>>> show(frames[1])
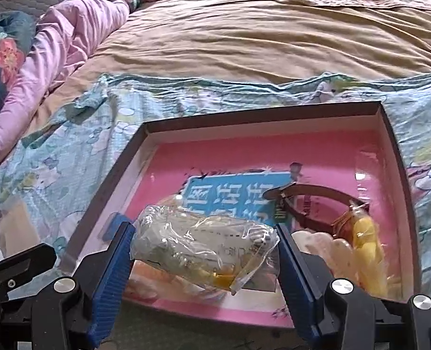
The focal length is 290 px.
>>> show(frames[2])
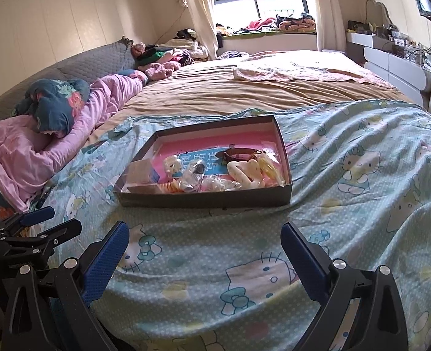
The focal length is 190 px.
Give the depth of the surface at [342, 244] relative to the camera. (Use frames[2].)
Approximately 178 millimeters.
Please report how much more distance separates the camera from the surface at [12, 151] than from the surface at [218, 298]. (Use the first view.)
Depth difference is 365 millimeters.
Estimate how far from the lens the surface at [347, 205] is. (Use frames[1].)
Around 235 millimeters.
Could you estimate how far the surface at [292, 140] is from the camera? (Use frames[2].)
The surface at [292, 140] sits about 363 millimeters away.
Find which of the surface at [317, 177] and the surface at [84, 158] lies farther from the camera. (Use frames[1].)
That's the surface at [84, 158].
